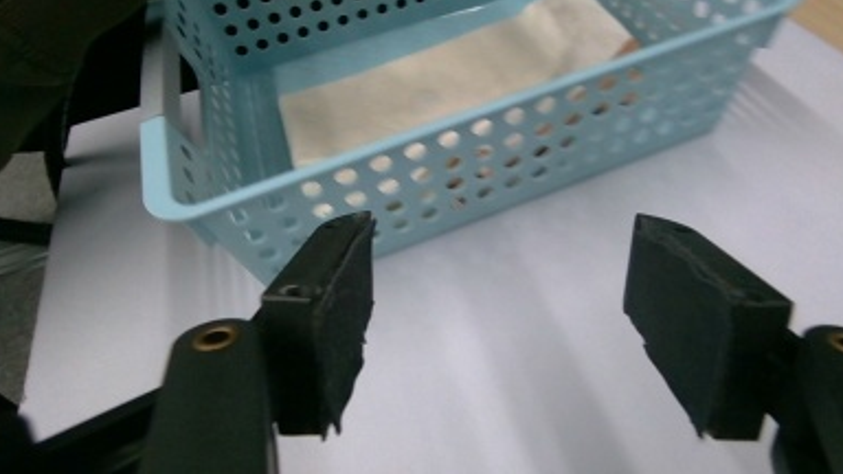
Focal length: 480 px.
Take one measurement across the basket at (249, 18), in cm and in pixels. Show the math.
Physical span ≈ 28.6 cm
Edges: (145, 118), (722, 107)
Span in pixels = √((722 − 145)² + (118 − 107)²) = 577 px
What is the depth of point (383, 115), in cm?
31.6
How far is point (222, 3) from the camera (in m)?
0.312
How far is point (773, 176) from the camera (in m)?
0.258
